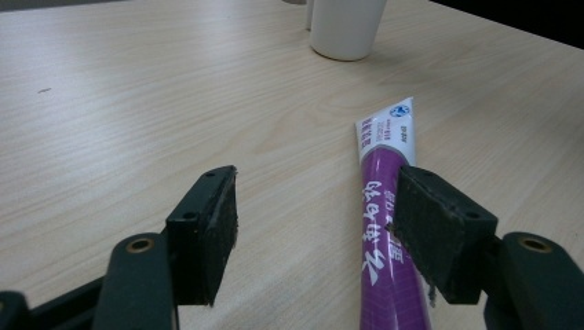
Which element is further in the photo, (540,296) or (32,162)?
(32,162)

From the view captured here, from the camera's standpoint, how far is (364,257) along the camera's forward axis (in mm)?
125

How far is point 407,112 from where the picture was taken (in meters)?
0.20

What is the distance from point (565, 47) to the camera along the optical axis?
0.44 metres

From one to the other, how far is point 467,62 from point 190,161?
0.34 metres

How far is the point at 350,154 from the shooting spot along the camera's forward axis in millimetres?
210

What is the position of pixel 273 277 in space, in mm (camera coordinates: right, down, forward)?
(-9, 53, 140)

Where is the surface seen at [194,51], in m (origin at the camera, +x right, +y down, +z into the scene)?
(-0.099, -0.115, 0.301)

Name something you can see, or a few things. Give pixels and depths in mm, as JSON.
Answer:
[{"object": "cup", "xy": [345, 26], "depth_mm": 295}]

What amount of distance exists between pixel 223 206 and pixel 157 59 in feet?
0.82

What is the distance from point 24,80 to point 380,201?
0.28m

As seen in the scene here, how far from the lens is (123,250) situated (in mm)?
63

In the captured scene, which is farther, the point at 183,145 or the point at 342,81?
the point at 342,81

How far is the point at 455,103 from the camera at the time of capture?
0.28 m

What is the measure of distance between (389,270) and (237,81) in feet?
0.68

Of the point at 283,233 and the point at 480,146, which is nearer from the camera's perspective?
the point at 283,233

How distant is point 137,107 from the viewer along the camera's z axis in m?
0.22

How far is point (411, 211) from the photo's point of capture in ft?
0.29
